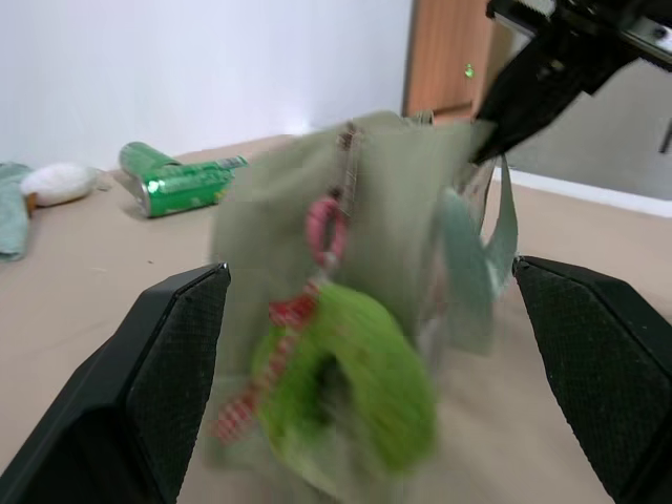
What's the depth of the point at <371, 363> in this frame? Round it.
Maybe 0.12 m.
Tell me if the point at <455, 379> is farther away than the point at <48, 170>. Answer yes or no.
no
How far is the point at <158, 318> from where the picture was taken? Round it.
Its depth is about 0.07 m.
